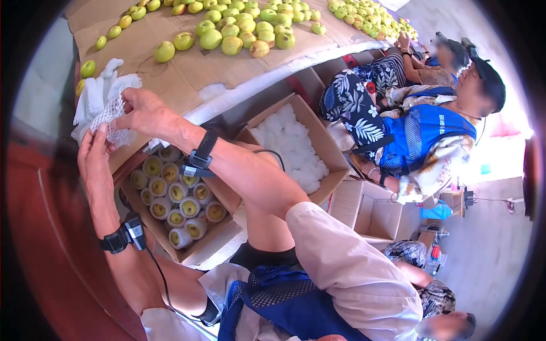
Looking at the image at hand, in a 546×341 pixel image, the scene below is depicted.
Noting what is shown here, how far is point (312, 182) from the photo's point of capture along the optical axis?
752 millimetres

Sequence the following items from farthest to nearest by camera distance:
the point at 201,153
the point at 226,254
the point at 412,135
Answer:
the point at 226,254 → the point at 412,135 → the point at 201,153

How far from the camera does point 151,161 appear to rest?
547 mm

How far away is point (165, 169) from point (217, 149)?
45.0 centimetres

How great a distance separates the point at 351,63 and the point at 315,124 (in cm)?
89.5

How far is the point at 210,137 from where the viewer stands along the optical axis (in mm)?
250

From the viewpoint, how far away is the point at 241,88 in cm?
41.8

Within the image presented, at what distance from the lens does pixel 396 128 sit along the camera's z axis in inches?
20.72

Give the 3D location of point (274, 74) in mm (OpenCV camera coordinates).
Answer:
(10, -297, 449)

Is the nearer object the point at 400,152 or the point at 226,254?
the point at 400,152

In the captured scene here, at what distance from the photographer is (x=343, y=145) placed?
39.45 inches

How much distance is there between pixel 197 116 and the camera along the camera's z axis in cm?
37.7

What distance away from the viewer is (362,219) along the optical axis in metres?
1.00

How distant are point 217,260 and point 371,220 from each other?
3.161 feet

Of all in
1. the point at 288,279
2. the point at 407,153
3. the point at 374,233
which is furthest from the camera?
the point at 374,233

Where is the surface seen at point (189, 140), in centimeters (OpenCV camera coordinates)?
(-12.3, -5.3, 23.7)

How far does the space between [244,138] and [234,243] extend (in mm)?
492

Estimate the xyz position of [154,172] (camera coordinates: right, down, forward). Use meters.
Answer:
(-0.442, -0.016, 0.558)

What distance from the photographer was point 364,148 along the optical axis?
0.66 metres

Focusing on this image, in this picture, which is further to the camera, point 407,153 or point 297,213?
point 407,153

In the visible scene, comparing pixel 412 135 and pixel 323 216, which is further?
pixel 412 135

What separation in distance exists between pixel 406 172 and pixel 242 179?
0.67 metres

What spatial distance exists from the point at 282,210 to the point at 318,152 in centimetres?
55.9
